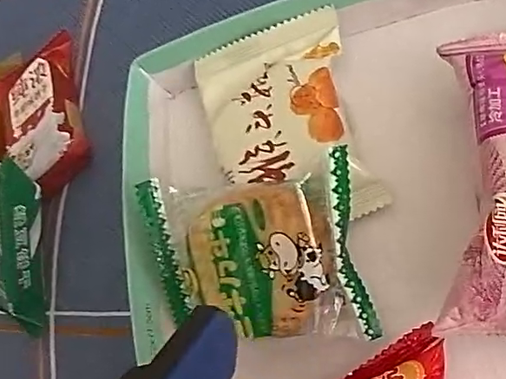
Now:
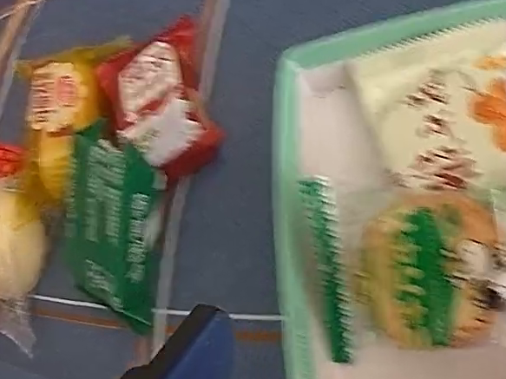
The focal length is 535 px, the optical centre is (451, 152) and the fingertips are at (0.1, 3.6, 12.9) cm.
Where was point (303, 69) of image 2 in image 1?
[150, 75]
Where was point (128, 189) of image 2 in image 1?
[8, 202]
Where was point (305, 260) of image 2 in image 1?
[148, 259]
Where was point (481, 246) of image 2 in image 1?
[289, 238]
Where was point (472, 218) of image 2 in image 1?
[281, 210]
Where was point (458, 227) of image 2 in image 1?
[268, 220]
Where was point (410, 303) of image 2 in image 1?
[231, 295]
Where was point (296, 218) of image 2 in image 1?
[136, 219]
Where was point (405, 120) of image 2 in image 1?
[236, 117]
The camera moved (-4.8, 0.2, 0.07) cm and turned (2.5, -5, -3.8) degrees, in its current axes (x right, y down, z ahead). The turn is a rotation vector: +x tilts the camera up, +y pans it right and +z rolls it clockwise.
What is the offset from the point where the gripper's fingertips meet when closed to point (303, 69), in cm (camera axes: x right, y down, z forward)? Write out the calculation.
In image 1: (150, 75)
Lens distortion: too large to triangulate
Depth by eye ~ 21.7 cm
Right of the camera ~ -6.2 cm
Down from the camera ~ -3.5 cm
Offset = (right, down, depth) - fingertips = (-6.2, -3.5, 21.7) - (0.1, 3.6, 12.9) = (-6.3, -7.1, 8.8) cm
Would the fingertips close on that exact spot? no
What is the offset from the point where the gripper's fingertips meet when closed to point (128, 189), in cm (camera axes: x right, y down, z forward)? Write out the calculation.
In image 1: (8, 202)
Lens distortion: too large to triangulate
Depth by eye ~ 18.4 cm
Right of the camera ~ -12.8 cm
Down from the camera ~ 1.4 cm
Offset = (right, down, depth) - fingertips = (-12.8, 1.4, 18.4) - (0.1, 3.6, 12.9) = (-12.9, -2.2, 5.5) cm
Would the fingertips close on that exact spot? no
